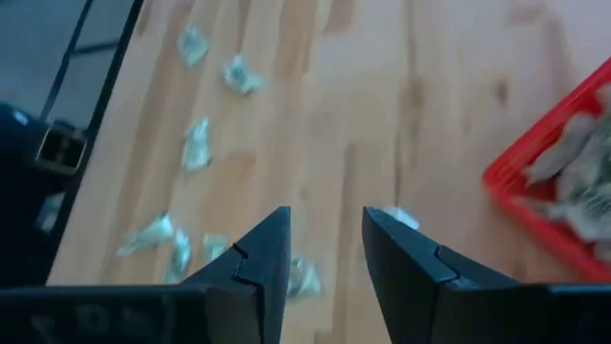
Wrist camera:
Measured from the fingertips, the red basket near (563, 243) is 14.1 cm away.
